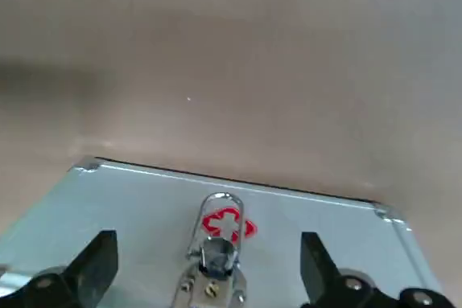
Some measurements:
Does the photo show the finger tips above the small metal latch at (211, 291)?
yes

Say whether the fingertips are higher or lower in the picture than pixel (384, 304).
higher

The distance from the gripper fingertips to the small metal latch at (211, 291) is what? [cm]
2.7 centimeters

